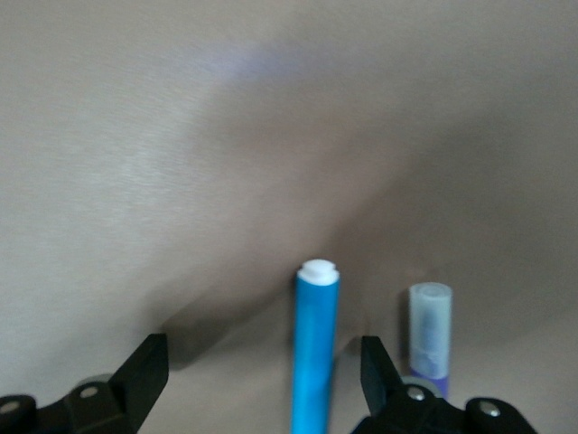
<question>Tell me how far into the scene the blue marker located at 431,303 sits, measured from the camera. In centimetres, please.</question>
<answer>13.6</answer>
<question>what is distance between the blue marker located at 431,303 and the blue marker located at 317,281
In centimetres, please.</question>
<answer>4.6</answer>
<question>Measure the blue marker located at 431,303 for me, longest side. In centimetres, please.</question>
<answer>3.9</answer>
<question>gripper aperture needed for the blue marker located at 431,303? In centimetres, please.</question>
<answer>1.5</answer>
